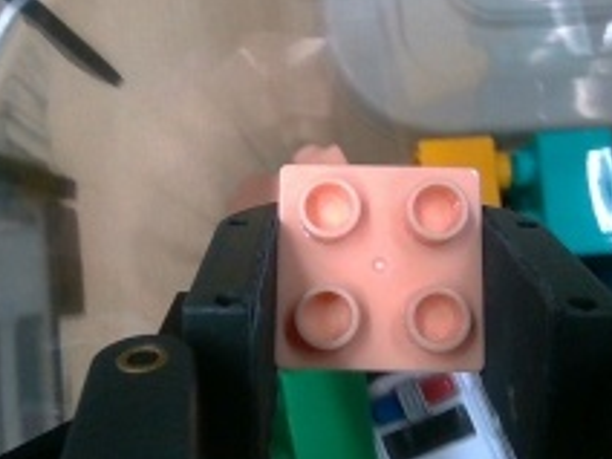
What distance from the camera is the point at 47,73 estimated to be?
82 mm

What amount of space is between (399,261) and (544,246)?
0.98 inches

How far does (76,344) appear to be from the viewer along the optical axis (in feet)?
0.30

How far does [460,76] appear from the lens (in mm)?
191

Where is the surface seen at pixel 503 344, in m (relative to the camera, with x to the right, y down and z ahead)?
(0.029, 0.017, 0.090)

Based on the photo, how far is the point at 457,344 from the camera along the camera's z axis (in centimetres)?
9.9

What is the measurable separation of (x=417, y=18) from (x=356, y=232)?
111 mm

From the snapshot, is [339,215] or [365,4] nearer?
[339,215]

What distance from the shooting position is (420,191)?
0.347ft

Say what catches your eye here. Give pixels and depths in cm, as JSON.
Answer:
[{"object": "pink brick", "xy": [382, 267], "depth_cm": 10.6}, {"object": "yellow block", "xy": [457, 154], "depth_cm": 15.9}, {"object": "teal block", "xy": [573, 189], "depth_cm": 15.6}, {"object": "little white toy car", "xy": [443, 446], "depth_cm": 14.5}]

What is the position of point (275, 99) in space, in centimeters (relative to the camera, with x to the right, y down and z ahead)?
(-0.9, -4.1, 19.9)

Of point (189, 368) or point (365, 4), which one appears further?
point (365, 4)

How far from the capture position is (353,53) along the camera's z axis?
194 mm

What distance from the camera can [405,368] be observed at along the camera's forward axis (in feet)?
0.34

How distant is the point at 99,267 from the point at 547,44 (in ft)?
0.50

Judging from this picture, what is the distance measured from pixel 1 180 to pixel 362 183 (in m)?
0.06

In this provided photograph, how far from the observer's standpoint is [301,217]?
10.6cm
